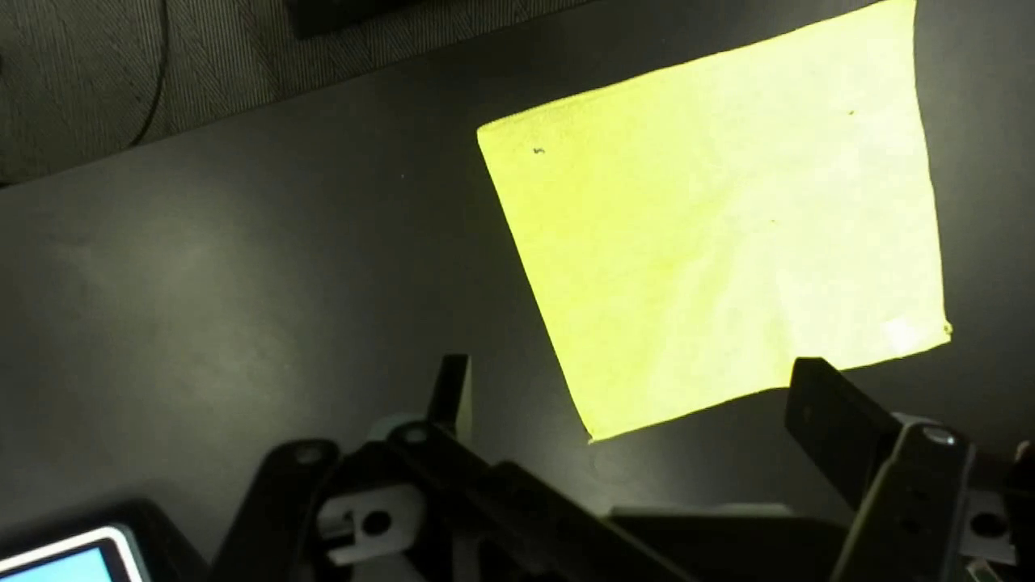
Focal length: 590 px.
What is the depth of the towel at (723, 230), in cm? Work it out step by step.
Physical size ~ 36.1 cm
Edges: (532, 289), (929, 168)
Apparent size = sqrt((929 - 532)**2 + (289 - 168)**2) = 415 px
Distance from the camera = focal length * physical size / apparent size = 590 * 36.1 / 415 = 51.3 cm
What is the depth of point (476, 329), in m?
0.56
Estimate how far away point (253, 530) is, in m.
0.09
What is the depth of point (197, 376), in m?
0.56
